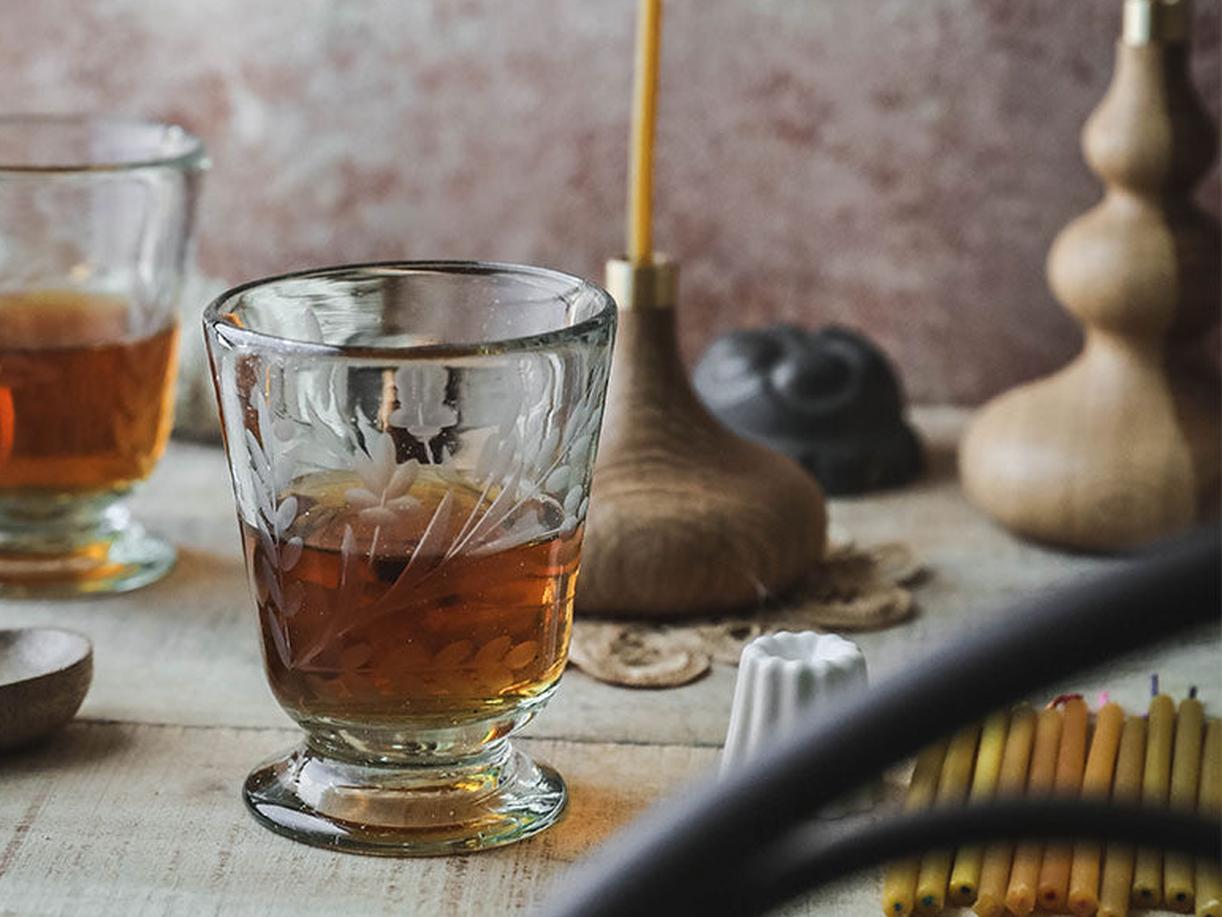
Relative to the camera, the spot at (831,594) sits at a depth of 69.5 cm.
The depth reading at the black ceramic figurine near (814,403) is 77.7 cm.
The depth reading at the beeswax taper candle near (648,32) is 67.1 cm.
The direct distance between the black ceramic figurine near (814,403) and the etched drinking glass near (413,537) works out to 22.8 cm.
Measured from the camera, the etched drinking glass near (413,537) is 57.3 cm away.
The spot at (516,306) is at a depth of 60.2 cm.
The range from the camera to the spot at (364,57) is 87.6 cm.
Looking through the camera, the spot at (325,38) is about 87.6 cm away.
